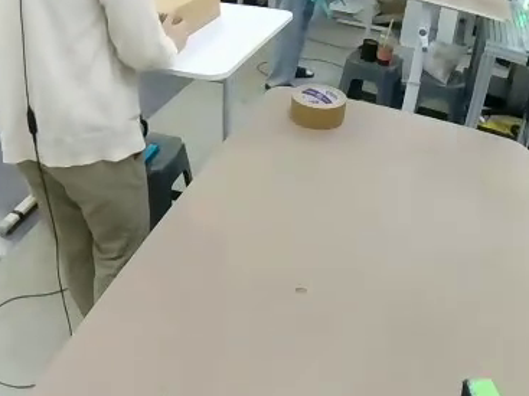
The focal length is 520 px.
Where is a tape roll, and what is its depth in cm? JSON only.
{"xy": [317, 107], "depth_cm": 97.8}
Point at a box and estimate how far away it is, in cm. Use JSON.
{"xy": [185, 2], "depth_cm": 131.0}
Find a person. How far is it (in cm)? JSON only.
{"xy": [78, 56], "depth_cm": 89.7}
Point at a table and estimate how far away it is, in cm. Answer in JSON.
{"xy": [387, 330], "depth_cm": 64.8}
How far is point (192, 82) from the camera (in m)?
3.031
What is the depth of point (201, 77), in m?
1.212
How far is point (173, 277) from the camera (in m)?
0.693
